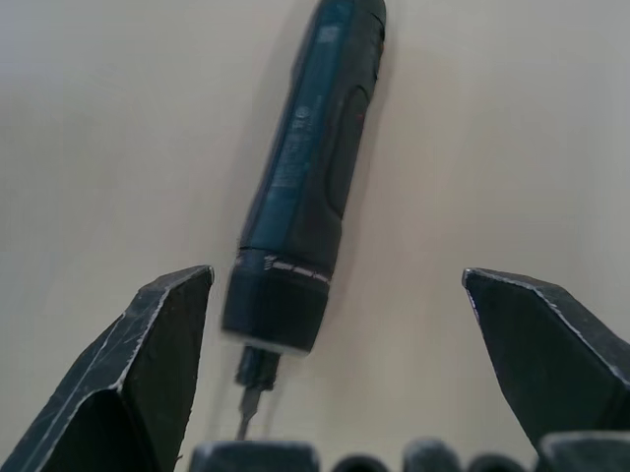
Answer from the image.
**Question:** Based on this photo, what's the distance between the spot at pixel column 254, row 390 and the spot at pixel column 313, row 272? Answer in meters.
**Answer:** 0.050 m.

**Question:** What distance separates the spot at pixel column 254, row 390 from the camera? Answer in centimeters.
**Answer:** 14.4 cm.

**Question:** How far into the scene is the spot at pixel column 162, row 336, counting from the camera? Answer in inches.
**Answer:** 2.7 in.

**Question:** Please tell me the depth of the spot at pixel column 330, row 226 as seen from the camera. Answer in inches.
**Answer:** 5.7 in.

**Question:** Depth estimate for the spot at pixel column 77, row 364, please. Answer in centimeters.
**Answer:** 6.1 cm.

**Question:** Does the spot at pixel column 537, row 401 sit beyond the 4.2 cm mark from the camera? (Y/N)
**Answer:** Y.

